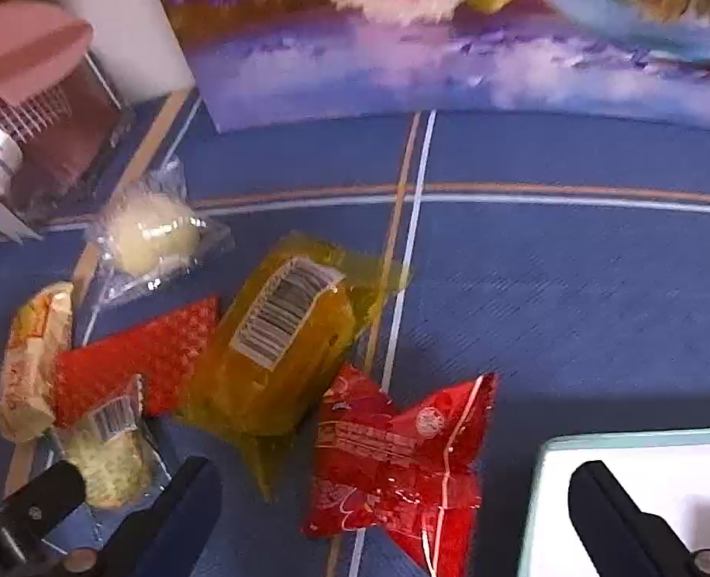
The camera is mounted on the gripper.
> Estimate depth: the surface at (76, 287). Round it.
about 30 cm
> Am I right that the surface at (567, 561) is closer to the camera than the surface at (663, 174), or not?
yes
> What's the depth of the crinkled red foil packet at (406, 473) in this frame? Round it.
about 14 cm
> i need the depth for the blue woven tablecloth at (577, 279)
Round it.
about 20 cm
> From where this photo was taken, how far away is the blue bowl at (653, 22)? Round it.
about 19 cm
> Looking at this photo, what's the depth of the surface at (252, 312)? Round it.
about 18 cm
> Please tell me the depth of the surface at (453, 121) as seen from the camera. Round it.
about 27 cm
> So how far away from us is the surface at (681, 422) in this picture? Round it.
about 16 cm
